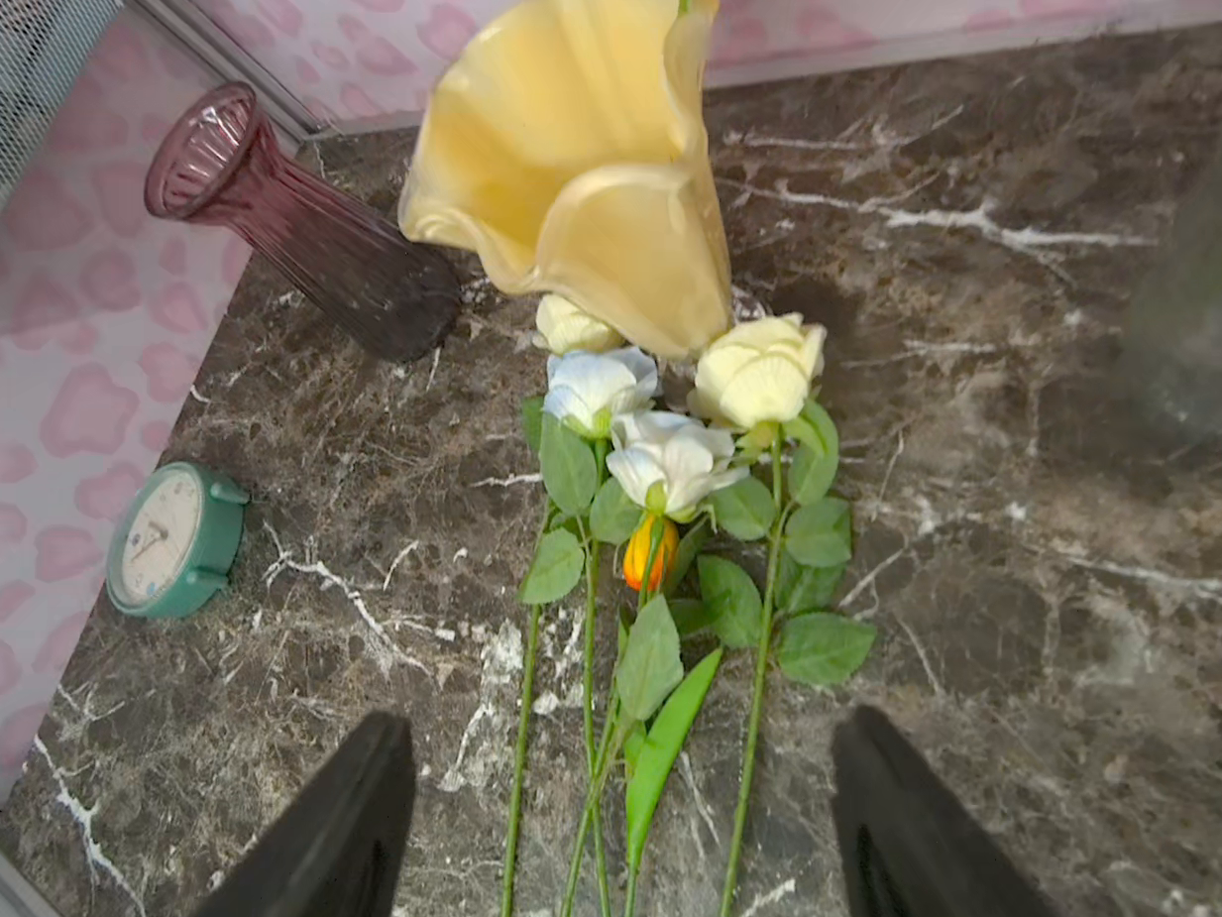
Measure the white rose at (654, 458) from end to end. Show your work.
True size ≈ 7.0 cm
Endpoints: (615, 444), (727, 486)
Apparent size = √((727 - 615)² + (486 - 444)²) = 120 px
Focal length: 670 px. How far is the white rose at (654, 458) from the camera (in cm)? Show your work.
Depth = focal length × true size / apparent size = 670 × 7.0 / 120 = 39.1 cm
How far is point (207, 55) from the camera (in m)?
0.72
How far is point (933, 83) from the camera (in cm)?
46.1
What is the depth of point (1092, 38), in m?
0.42
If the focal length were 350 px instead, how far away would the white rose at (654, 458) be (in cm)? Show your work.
Depth = focal length × true size / apparent size = 350 × 7.0 / 120 = 20.4 cm
